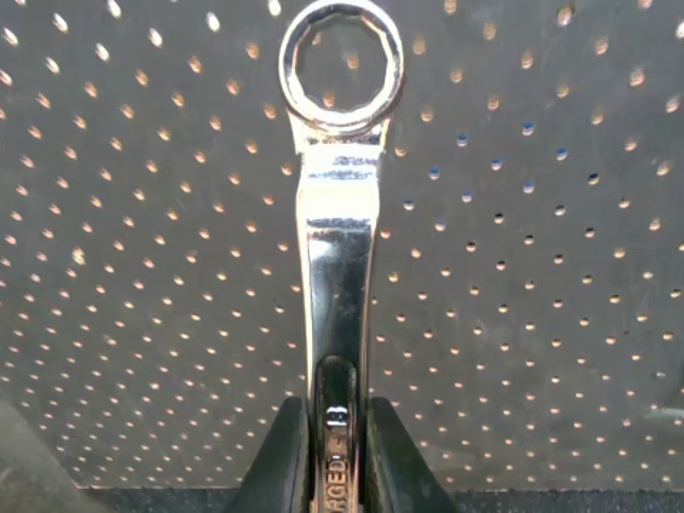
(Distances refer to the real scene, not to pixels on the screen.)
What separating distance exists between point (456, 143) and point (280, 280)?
11.2 cm

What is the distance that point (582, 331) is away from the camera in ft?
0.785

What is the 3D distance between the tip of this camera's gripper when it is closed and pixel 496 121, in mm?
146

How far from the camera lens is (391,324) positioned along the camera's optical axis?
252 millimetres

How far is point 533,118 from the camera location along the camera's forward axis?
187mm

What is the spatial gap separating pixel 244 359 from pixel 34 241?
0.136 metres

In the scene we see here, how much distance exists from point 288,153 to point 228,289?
8.8 cm

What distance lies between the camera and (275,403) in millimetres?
297

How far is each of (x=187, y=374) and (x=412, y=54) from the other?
0.229 meters

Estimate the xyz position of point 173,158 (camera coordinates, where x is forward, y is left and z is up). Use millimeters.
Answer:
(215, 80, 46)

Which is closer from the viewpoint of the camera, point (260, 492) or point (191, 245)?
point (260, 492)

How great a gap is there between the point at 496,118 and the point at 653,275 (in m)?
0.108

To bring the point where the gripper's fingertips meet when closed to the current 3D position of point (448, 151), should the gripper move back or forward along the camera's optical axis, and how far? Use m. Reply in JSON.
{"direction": "forward", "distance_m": 0.102}

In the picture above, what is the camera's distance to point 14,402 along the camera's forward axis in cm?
33.5

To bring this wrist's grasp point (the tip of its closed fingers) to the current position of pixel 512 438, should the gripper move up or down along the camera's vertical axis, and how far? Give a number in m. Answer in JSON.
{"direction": "down", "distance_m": 0.076}

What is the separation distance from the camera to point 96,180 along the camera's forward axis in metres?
0.226

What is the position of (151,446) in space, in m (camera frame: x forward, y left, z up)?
(0.341, 0.144, -0.144)

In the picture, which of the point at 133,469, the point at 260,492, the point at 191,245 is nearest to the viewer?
the point at 260,492

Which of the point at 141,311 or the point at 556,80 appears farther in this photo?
the point at 141,311

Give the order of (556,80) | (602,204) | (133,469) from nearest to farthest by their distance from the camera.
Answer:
(556,80) < (602,204) < (133,469)

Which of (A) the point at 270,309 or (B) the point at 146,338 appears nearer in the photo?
(A) the point at 270,309

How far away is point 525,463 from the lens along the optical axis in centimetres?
29.8

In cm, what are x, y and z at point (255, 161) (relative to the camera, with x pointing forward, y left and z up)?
(21.1, 4.0, 4.4)

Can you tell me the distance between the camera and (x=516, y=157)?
0.196 metres

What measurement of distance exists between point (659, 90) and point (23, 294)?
340 mm

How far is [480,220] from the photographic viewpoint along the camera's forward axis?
0.214 m

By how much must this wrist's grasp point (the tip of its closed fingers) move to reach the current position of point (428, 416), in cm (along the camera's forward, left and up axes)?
(19.0, -5.6, -6.3)
